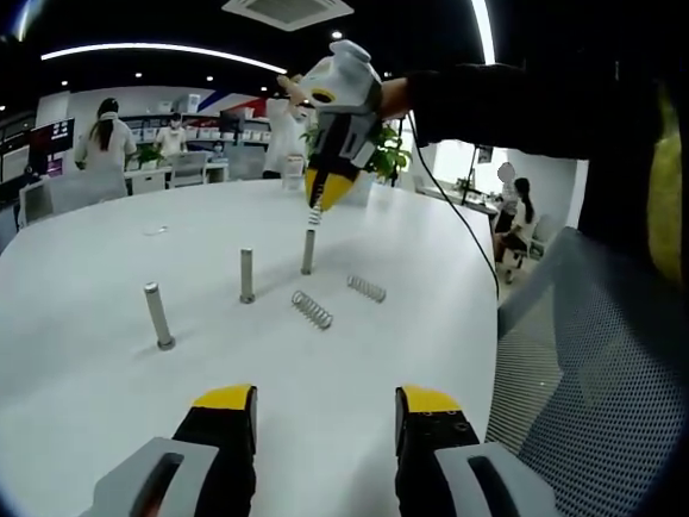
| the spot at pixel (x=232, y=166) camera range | 2522 millimetres. |
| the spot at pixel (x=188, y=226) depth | 446 millimetres. |
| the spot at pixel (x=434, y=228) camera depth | 748 millimetres. |
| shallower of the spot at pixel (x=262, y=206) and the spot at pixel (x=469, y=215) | The spot at pixel (x=262, y=206). |
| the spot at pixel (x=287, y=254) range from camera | 384 millimetres. |
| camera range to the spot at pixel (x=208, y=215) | 550 millimetres. |
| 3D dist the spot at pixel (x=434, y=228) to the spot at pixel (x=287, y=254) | 528 millimetres. |
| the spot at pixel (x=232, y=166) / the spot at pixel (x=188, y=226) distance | 2484 millimetres. |
